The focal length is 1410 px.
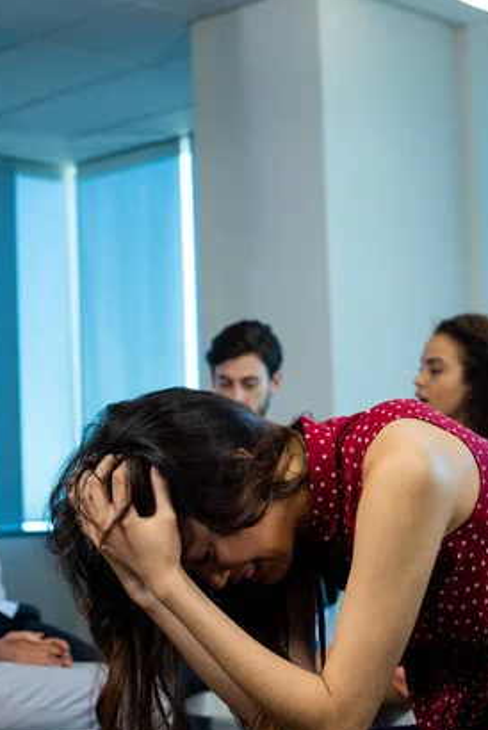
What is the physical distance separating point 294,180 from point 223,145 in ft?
1.36

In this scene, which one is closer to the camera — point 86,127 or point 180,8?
point 180,8

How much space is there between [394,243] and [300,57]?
0.79m

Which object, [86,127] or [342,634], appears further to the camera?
[86,127]

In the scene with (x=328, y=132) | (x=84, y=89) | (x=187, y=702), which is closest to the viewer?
(x=187, y=702)

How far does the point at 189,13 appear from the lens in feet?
18.2

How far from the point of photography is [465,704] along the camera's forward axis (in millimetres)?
1627

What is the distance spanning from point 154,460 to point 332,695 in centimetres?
32

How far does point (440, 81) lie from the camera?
18.8 feet

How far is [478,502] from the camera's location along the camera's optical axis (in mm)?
1555

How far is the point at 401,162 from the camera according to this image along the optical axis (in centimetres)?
554

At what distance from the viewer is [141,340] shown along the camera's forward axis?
751cm

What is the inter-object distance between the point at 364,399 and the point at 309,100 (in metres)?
1.13

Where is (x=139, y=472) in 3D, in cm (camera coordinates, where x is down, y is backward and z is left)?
(12, -154, 11)

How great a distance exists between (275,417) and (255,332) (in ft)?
3.66

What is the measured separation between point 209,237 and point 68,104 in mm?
1514

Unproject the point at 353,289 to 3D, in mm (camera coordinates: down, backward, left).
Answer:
(-281, -5288, -407)

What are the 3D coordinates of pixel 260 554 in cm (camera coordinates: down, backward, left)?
(21, -160, -2)

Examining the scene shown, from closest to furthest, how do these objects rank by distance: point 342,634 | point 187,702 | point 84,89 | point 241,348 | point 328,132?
point 342,634 < point 187,702 < point 241,348 < point 328,132 < point 84,89

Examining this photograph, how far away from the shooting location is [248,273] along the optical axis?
17.9 ft

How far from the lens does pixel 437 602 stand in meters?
1.58

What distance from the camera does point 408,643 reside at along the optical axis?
1.64 meters

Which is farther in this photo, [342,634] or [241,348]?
[241,348]
